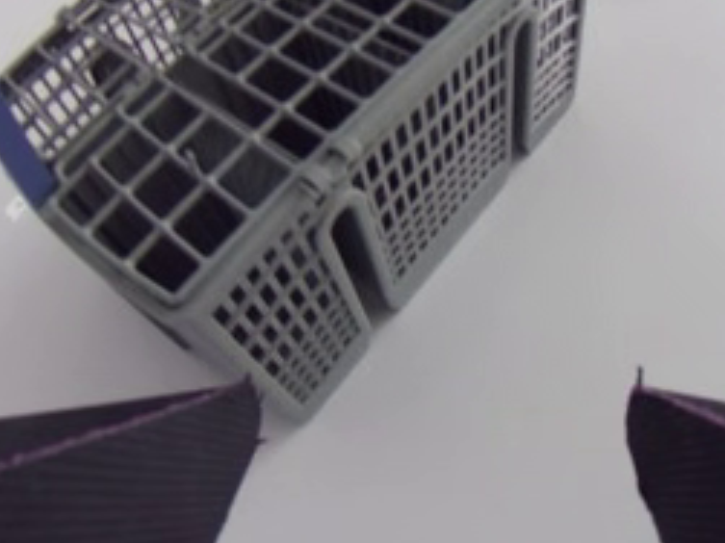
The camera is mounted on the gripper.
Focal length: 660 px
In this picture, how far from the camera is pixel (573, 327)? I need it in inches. The distance between the lens and pixel (573, 327) is 10.3 inches.
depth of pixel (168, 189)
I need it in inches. The estimated depth of pixel (168, 189) from the camera is 7.3 inches.
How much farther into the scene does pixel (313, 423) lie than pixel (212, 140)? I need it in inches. Relative to pixel (212, 140), pixel (313, 423) is further back by 2.9 inches.
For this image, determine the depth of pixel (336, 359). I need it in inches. Judging by eye, pixel (336, 359) is 10.1 inches from the camera.
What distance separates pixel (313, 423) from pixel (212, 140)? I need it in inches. The distance from pixel (313, 423) to pixel (212, 140) is 5.0 inches.
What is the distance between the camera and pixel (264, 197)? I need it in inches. The z-distance from the camera to pixel (264, 197) is 7.1 inches.
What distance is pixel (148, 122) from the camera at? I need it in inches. Pixel (148, 122) appears at a camera distance of 7.6 inches.
